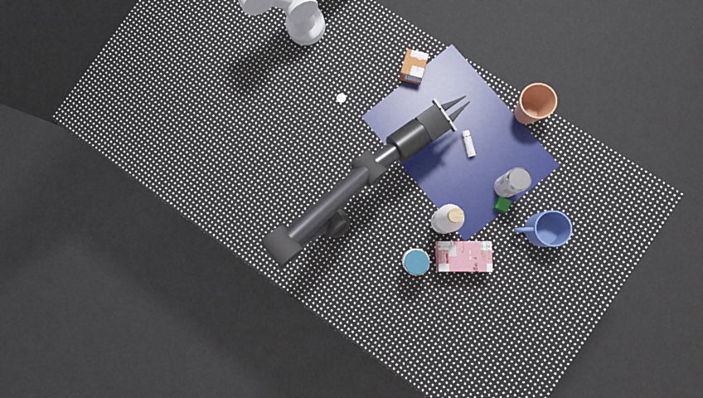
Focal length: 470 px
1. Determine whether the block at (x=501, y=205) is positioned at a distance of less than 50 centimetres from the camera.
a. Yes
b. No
b.
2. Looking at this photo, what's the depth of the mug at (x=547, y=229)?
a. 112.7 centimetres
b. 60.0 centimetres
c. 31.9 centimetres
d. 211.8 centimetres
a.
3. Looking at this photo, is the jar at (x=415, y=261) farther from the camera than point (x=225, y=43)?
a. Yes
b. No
b.
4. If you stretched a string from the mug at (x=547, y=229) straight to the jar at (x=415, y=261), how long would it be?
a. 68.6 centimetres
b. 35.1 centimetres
b.
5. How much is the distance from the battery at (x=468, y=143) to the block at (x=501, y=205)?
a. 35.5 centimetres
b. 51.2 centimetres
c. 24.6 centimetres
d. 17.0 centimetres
d.
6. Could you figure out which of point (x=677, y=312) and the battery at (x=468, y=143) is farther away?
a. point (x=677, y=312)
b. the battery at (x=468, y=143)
a.
